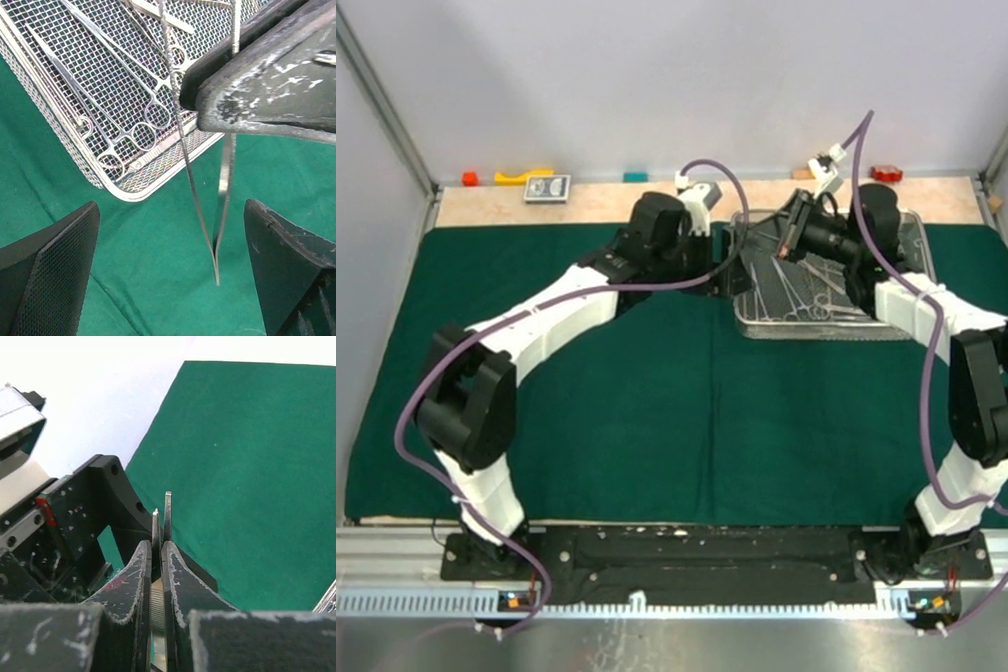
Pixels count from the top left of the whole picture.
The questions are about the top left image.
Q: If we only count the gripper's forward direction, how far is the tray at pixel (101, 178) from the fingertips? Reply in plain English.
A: Along where the gripper points, the separation between its tips and the tray at pixel (101, 178) is 58 millimetres.
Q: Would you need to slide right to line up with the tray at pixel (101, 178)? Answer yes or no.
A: no
